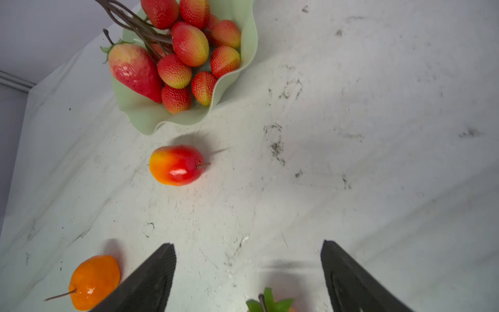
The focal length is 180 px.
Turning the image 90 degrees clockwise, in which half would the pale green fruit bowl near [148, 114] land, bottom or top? top
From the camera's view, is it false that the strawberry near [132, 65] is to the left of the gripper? no
